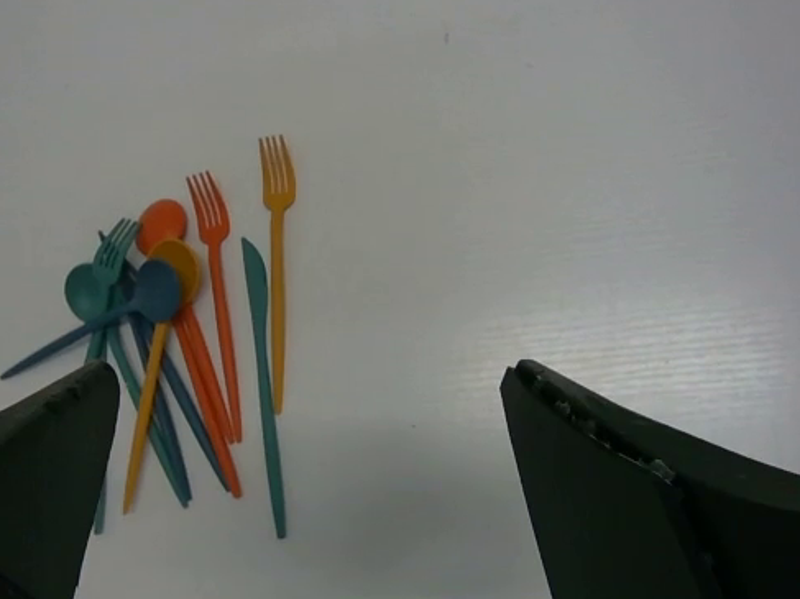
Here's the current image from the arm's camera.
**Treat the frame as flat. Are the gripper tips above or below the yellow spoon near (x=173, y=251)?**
below

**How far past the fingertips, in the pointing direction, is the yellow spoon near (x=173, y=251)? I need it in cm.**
20.6 centimeters

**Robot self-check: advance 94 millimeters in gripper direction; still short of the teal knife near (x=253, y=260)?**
yes

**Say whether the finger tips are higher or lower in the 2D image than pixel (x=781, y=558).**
higher

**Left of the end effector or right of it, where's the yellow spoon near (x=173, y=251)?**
left

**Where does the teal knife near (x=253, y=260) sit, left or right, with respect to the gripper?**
left

